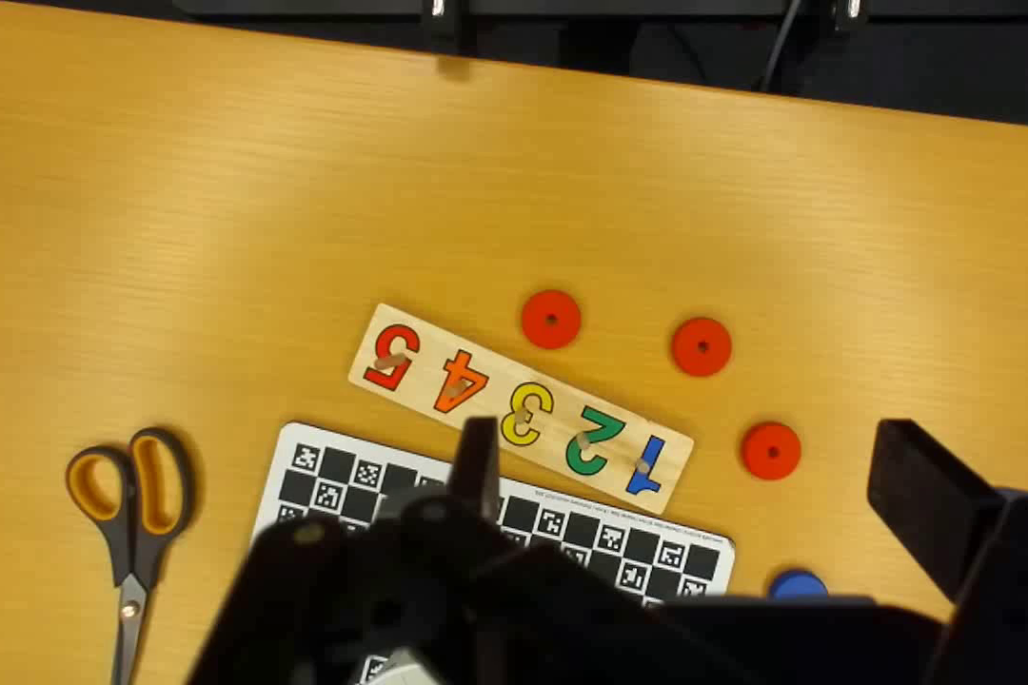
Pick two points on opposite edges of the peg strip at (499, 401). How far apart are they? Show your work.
Actual size ≈ 21.8 cm
Edge pixels: (362, 340), (678, 480)
Apparent size = √((678 - 362)² + (480 - 340)²) = 346 px
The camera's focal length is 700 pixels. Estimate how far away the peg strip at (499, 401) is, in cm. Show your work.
Distance from the camera = focal length · actual size / apparent size = 700 · 21.8 / 346 = 44.1 cm
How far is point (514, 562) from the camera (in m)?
0.094
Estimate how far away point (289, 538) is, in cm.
10.5
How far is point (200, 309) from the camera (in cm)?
43.9
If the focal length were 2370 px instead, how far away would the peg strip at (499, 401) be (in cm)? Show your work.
Distance from the camera = focal length · actual size / apparent size = 2370 · 21.8 / 346 = 149.3 cm
